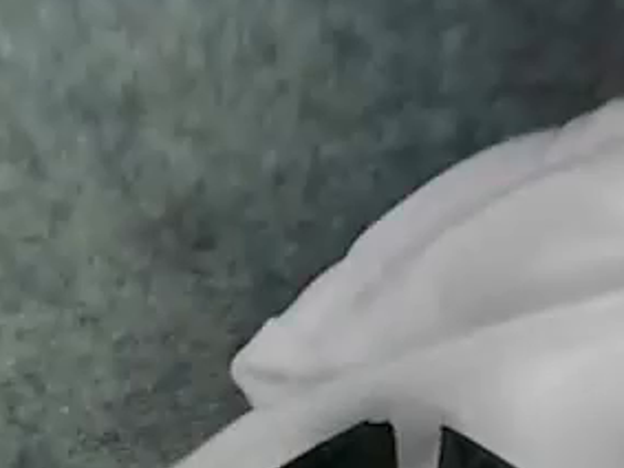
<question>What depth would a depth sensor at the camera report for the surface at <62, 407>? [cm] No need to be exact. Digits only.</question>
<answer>16</answer>
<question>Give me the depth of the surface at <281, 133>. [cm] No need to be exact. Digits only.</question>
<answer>14</answer>
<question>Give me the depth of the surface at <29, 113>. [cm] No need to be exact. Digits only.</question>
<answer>14</answer>
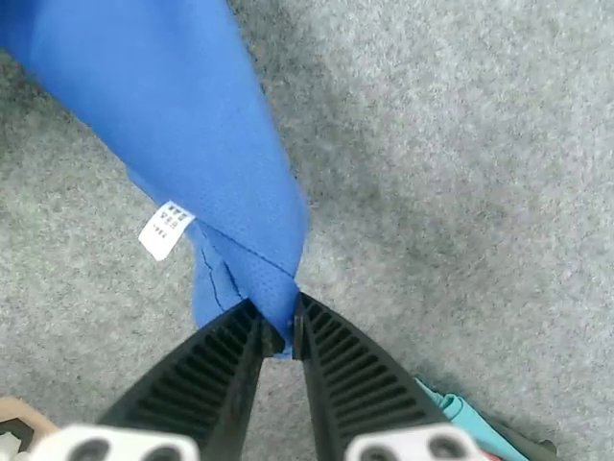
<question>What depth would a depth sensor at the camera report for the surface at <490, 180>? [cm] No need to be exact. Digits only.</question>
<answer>29</answer>
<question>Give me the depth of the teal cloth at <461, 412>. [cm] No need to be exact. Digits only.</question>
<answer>27</answer>
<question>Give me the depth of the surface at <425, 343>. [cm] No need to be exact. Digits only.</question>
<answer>30</answer>
